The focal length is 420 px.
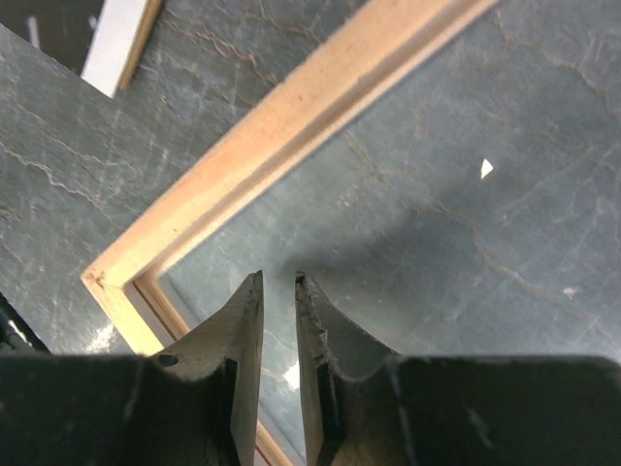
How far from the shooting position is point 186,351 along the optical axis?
7.7 centimetres

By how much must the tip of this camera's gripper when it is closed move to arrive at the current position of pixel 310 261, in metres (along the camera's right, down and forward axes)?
(0.011, -0.007, 0.010)

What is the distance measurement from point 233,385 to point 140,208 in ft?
0.442

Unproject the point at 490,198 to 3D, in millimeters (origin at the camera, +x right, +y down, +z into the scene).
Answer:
(57, -11, 136)

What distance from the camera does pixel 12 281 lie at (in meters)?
0.210

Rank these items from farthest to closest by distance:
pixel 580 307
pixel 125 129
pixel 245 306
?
pixel 125 129 > pixel 580 307 > pixel 245 306

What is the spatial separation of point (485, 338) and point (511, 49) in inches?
3.64

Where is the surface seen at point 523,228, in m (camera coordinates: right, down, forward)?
(0.067, -0.001, 0.136)

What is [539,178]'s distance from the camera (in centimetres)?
13.1

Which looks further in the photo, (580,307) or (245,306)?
(580,307)

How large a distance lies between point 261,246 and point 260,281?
0.034m

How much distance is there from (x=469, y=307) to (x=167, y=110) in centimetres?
13.3

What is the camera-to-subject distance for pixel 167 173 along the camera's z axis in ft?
0.547

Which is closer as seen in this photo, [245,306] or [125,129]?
[245,306]

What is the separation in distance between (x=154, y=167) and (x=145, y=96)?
0.028m

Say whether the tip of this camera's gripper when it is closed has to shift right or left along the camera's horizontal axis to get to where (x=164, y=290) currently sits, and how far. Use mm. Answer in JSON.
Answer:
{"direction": "left", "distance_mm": 51}

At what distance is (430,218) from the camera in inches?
5.62

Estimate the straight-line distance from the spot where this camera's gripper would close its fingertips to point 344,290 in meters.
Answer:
0.026

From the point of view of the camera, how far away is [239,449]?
0.223 ft

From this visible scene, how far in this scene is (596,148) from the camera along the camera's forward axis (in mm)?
125

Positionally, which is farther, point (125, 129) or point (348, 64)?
point (125, 129)

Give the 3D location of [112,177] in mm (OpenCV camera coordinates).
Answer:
(-86, -24, 175)

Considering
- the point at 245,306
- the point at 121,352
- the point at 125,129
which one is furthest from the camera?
the point at 121,352

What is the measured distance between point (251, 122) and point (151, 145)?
5.8 centimetres

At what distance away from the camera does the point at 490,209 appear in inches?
5.39

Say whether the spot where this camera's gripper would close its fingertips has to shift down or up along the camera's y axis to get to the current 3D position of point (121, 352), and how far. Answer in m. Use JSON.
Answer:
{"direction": "down", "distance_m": 0.042}

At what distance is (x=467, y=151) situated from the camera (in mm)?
135
